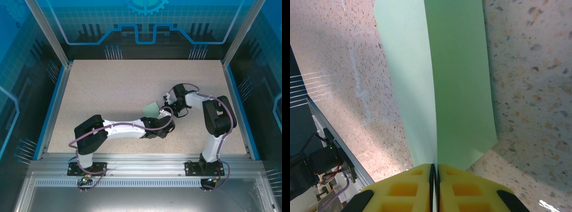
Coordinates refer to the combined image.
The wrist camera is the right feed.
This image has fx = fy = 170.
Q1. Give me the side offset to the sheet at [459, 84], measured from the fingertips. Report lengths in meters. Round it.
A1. 0.01 m right

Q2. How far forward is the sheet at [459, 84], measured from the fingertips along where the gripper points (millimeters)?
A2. roughly 7 mm

